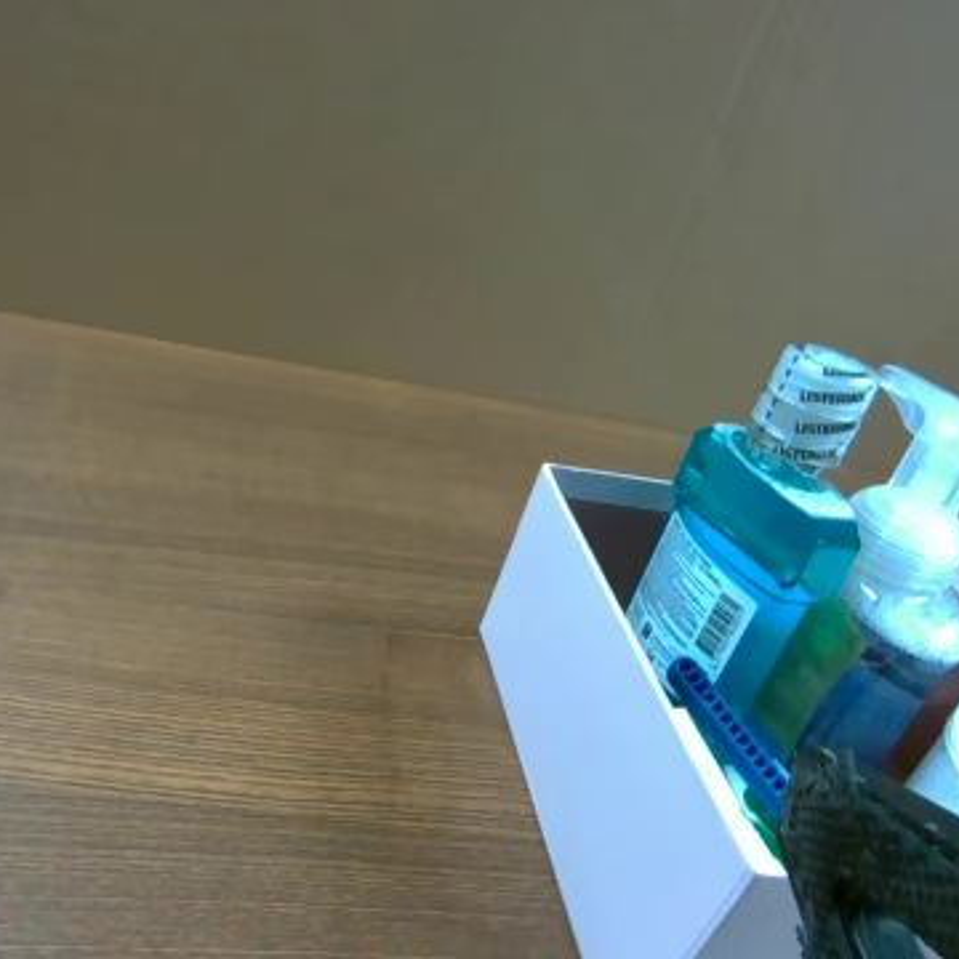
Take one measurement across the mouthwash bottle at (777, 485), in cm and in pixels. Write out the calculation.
Actual size ≈ 12.1 cm
Opposite edges: (704, 668), (832, 349)
Size in pixels = √((832 − 704)² + (668 − 349)²) = 344 px
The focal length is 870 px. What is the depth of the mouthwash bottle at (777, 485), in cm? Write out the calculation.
Depth = focal length × actual size ÷ size in pixels = 870 × 12.1 ÷ 344 = 30.6 cm
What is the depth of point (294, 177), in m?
0.551
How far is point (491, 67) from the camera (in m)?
0.523
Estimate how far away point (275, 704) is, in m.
0.337
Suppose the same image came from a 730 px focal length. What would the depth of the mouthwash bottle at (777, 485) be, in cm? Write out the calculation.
Depth = focal length × actual size ÷ size in pixels = 730 × 12.1 ÷ 344 = 25.7 cm
